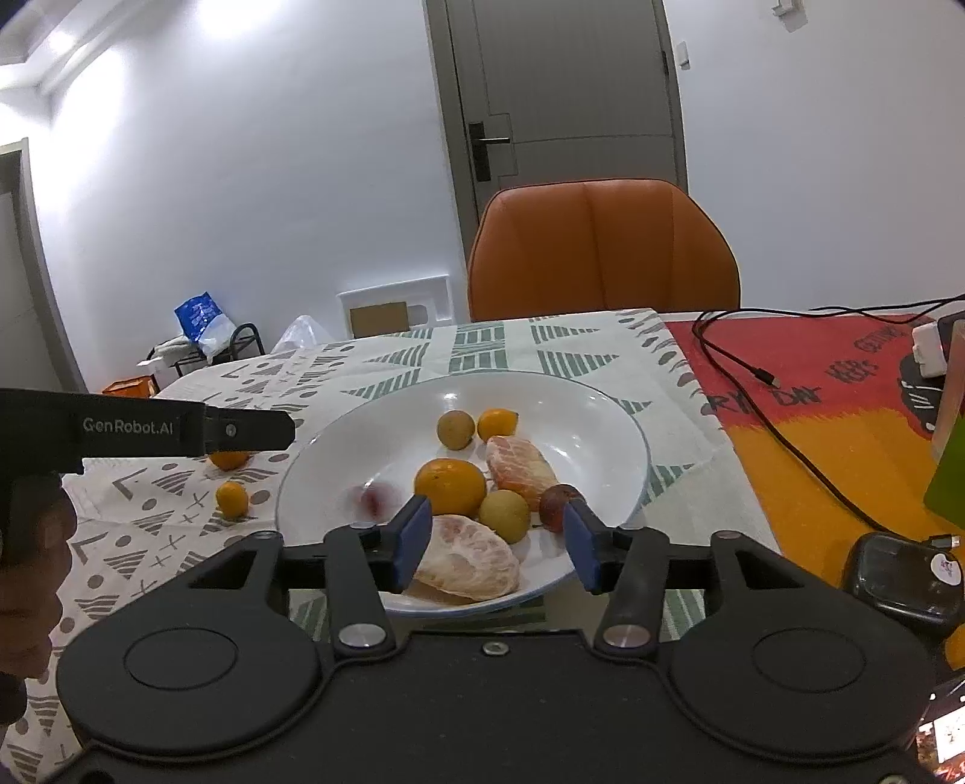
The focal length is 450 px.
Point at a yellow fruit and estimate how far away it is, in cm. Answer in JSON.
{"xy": [453, 485], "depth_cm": 23.1}
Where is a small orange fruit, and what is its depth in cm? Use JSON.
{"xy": [233, 496], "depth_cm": 26.9}
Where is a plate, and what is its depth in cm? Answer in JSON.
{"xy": [594, 447], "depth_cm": 26.0}
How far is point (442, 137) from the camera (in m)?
1.466
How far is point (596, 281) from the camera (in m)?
0.774
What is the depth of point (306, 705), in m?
0.041
